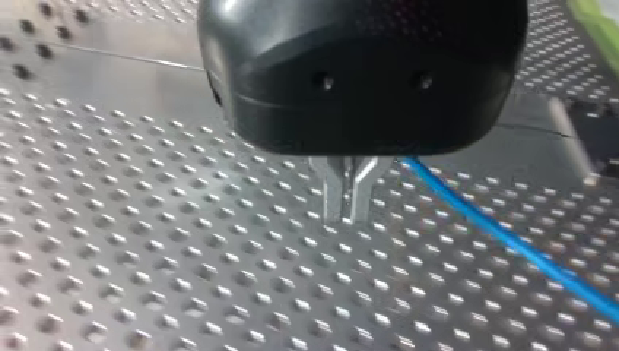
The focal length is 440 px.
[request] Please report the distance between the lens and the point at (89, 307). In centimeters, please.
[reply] 20.8 cm
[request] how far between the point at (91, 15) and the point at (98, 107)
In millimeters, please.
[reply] 134 mm
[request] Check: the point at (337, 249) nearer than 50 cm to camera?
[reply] yes
